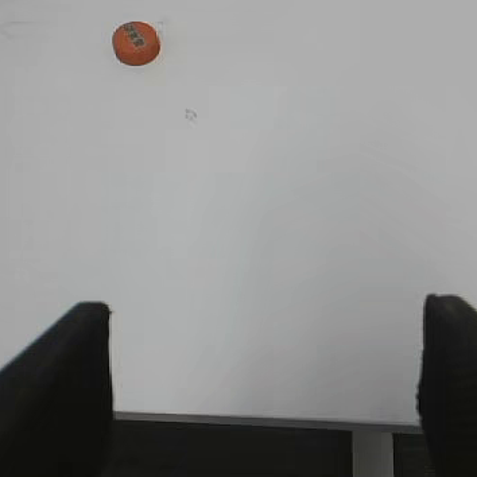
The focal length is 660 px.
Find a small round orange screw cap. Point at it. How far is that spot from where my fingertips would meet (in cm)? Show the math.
Where the fingertips would meet: pixel (270, 351), depth ≈ 12.1 cm
Small round orange screw cap: pixel (134, 41), depth ≈ 42.6 cm
Ahead = object depth - fingertip depth = 42.6 - 12.1 = 30.5 cm
Right of the fingertips ≈ -9.0 cm
Down from the fingertips ≈ -13.6 cm
Straight-line distance = sqrt(ahead^2 + right^2 + down^2) = sqrt(30.5^2 + (-9.0)^2 + (-13.6)^2) = 34.6 cm
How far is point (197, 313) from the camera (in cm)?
35.1
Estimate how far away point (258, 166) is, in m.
0.397
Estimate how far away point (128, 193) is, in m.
0.387
